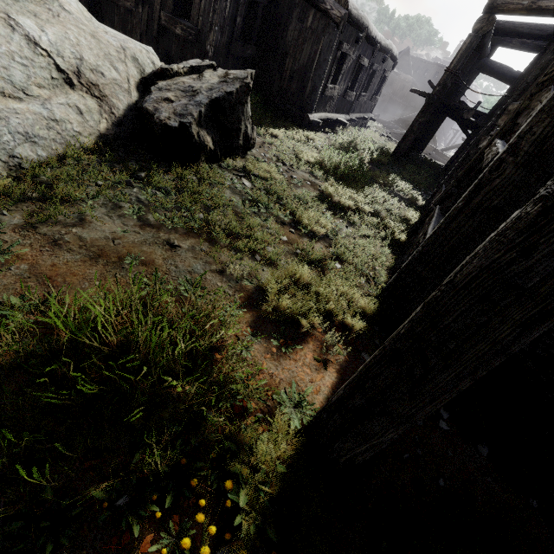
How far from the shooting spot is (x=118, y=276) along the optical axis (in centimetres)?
259

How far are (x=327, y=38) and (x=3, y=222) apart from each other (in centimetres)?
937

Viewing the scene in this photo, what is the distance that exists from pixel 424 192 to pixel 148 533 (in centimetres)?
1022

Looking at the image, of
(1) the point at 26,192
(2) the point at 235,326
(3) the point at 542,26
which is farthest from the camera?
(3) the point at 542,26

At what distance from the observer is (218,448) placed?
1836 mm

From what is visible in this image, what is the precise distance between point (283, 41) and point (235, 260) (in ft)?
29.4

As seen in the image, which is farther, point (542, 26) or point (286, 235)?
point (542, 26)

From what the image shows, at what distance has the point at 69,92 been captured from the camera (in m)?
3.84

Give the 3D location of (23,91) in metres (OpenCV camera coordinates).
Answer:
(-3.05, -2.24, 3.34)

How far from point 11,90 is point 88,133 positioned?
0.87 metres

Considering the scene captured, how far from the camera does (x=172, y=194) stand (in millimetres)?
3846

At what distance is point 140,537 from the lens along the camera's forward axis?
1445 mm

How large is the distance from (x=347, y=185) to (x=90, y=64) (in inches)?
199

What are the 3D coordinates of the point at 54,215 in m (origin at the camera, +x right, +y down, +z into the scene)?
(-2.21, -0.61, 2.76)

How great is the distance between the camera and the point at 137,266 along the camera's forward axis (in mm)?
2762

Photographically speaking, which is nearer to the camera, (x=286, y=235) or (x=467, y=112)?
(x=286, y=235)

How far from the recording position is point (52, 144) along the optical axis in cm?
354

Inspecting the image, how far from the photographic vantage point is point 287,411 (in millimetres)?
2109

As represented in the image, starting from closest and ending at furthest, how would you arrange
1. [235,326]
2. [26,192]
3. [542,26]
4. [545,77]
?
[235,326], [26,192], [545,77], [542,26]

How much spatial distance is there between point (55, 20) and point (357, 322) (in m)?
5.77

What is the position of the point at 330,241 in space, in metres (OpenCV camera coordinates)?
(0.87, -0.59, 4.52)

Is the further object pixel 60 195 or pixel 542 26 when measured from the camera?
pixel 542 26

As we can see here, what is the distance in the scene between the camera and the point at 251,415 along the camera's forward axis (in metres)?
2.09
